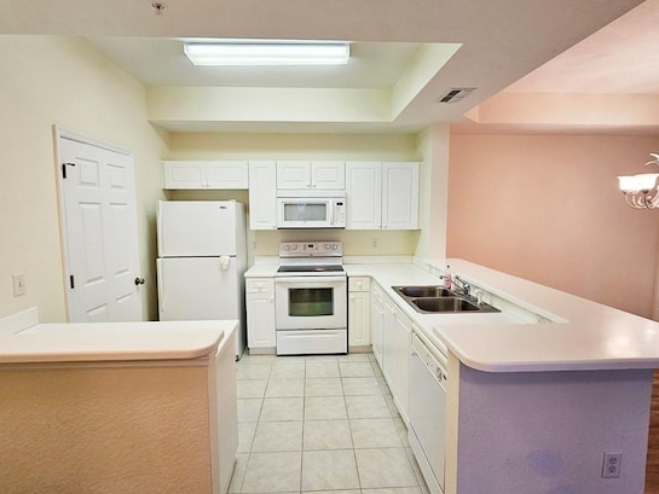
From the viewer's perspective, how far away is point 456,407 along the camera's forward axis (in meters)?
1.34

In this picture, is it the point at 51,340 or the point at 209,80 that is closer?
the point at 51,340

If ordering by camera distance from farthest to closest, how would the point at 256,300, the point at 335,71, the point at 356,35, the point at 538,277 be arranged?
the point at 538,277 → the point at 256,300 → the point at 335,71 → the point at 356,35

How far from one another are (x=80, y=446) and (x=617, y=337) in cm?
224

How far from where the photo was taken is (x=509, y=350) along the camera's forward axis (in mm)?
1276

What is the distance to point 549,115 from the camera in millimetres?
3465

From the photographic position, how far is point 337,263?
148 inches

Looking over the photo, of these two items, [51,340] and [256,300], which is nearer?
[51,340]

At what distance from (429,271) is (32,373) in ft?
9.96

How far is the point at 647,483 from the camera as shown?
191 cm

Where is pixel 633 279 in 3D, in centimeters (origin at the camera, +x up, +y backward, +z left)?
(-42, -435, -389)

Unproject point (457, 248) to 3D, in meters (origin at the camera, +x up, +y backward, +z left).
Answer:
(-0.01, -4.23, -1.61)

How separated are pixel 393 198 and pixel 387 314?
1.45 metres

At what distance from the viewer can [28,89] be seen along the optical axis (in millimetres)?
1760

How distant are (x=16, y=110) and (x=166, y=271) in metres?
1.74

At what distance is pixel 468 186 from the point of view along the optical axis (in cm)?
414

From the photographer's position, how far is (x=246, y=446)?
7.08 feet

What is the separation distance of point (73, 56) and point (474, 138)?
396cm

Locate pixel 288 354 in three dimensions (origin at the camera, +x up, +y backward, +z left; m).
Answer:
(-1.12, -3.47, 0.43)

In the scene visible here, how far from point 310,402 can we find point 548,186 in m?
3.80

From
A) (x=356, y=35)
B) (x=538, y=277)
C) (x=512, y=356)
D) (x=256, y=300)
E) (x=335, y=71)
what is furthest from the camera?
(x=538, y=277)

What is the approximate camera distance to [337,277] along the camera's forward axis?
341 cm

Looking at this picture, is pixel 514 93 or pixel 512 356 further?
pixel 514 93
